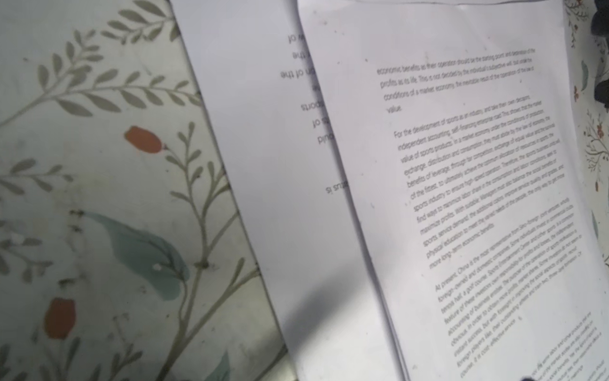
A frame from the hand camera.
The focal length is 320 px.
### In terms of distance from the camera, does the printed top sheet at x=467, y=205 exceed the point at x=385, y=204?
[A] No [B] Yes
B

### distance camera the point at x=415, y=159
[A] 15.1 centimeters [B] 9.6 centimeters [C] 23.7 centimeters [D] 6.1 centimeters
A

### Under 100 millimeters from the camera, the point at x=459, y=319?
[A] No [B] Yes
A

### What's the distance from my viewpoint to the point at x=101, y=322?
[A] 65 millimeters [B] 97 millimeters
B

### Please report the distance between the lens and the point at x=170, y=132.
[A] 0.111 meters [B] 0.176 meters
A

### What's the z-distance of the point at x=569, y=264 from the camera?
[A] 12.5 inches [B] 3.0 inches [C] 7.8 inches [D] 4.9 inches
C

